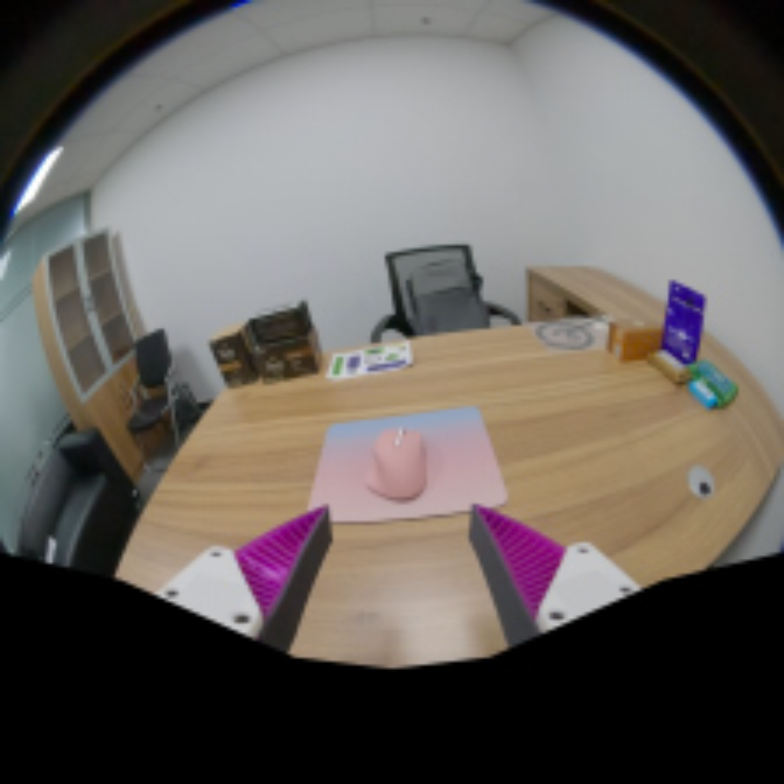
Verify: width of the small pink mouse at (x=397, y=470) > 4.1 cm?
yep
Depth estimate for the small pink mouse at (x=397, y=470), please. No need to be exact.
about 38 cm
